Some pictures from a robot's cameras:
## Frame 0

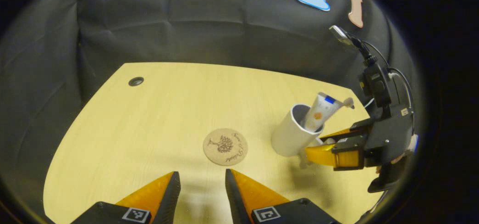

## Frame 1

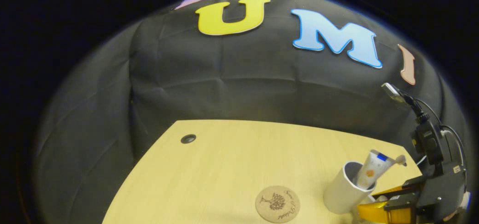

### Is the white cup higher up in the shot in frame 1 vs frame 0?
no

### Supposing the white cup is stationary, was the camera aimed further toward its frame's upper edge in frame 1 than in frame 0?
yes

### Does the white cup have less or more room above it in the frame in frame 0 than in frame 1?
less

